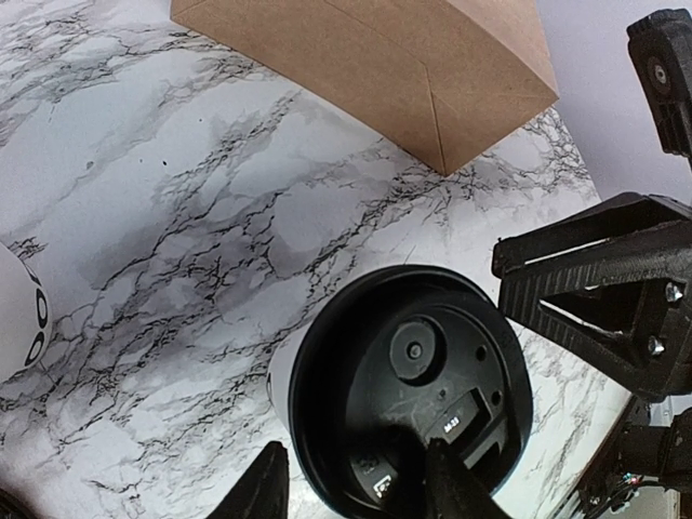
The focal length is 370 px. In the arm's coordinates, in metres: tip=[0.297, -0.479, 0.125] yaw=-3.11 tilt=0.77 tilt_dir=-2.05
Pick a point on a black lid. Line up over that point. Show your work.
Black lid: pixel (409, 361)
Going straight down, the gripper lands at: (356, 456)
Error right in the picture ≈ 0.015 m
Error up in the picture ≈ 0.027 m
Picture right, in the arm's axes = (cos(yaw), sin(yaw)) = (cos(-3.11), sin(-3.11)) = (-1.000, -0.032)
Picture up, in the arm's axes = (-sin(yaw), cos(yaw)) = (0.032, -1.000)
Move = error right × picture right + error up × picture up = 0.015 × (-1.000, -0.032) + 0.027 × (0.032, -1.000) = (-0.014, -0.027) m
Goal = tip + move = (0.297, -0.479) + (-0.014, -0.027) = (0.283, -0.506) m
Distance to move = √((-0.014)² + (-0.027)²) = 0.030 m
Lined up already (within 0.02 m)? 0.030 ≥ 0.02, so no
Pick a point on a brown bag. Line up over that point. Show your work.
Brown bag: pixel (446, 76)
Going straight down, the gripper lands at: (356, 456)
Error right in the picture ≈ 0.084 m
Error up in the picture ≈ 0.191 m
Picture right, in the arm's axes = (cos(yaw), sin(yaw)) = (cos(-3.11), sin(-3.11)) = (-1.000, -0.032)
Picture up, in the arm's axes = (-sin(yaw), cos(yaw)) = (0.032, -1.000)
Move = error right × picture right + error up × picture up = 0.084 × (-1.000, -0.032) + 0.191 × (0.032, -1.000) = (-0.078, -0.194) m
Goal = tip + move = (0.297, -0.479) + (-0.078, -0.194) = (0.219, -0.673) m
Distance to move = √((-0.078)² + (-0.194)²) = 0.209 m
Lined up already (within 0.02 m)? 0.209 ≥ 0.02, so no
